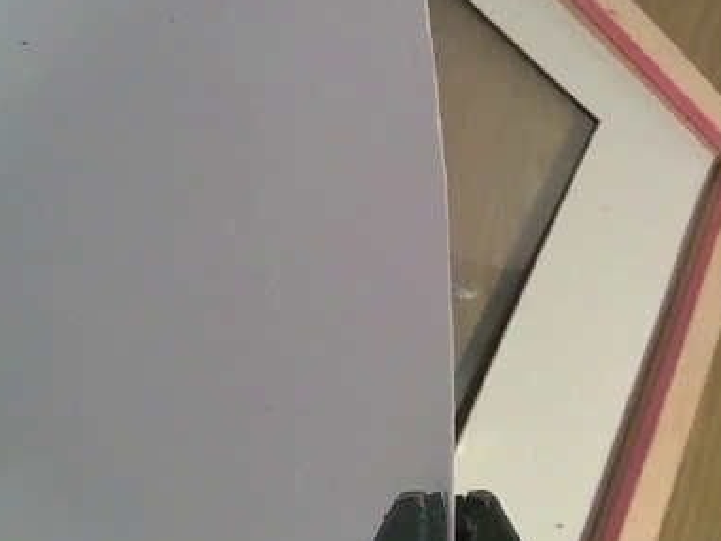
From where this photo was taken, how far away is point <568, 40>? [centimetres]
23.6 cm
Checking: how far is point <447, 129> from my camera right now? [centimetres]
21.3 cm
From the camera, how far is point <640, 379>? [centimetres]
22.0 cm
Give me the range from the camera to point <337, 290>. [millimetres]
183 mm
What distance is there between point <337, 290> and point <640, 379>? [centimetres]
10.2 cm
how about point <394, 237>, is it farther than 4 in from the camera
yep
